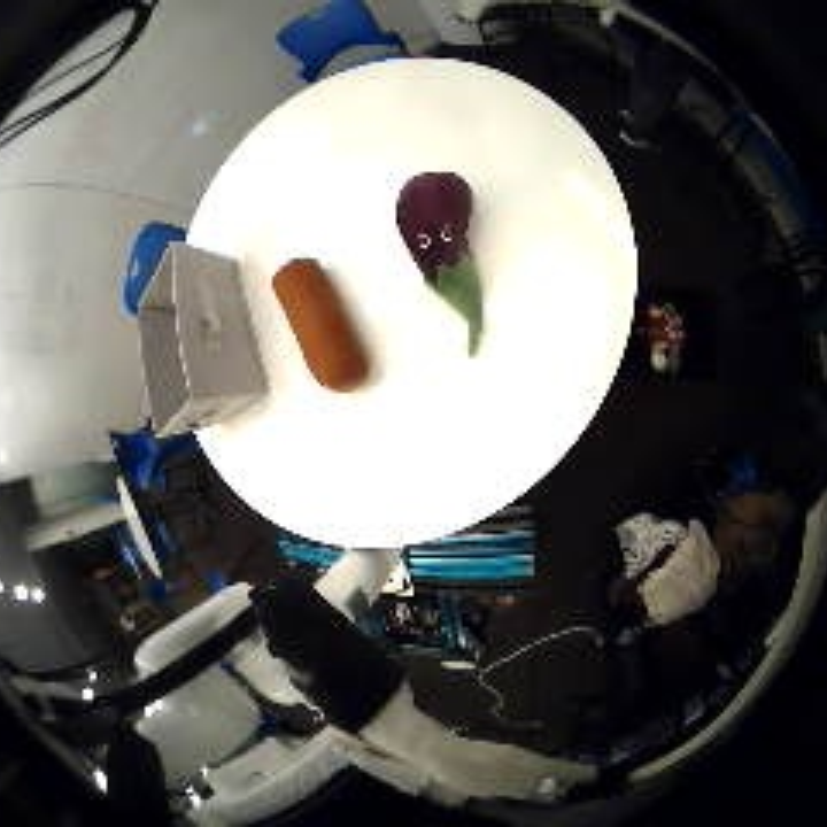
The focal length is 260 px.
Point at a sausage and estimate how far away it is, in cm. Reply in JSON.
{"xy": [322, 322], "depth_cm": 31.5}
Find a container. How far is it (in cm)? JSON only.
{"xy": [201, 339], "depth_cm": 36.9}
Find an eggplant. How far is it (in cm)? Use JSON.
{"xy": [439, 239], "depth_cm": 24.6}
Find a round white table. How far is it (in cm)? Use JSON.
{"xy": [404, 484], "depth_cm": 36.9}
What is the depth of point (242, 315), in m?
0.46
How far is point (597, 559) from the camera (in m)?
0.70
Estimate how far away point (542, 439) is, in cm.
27.8
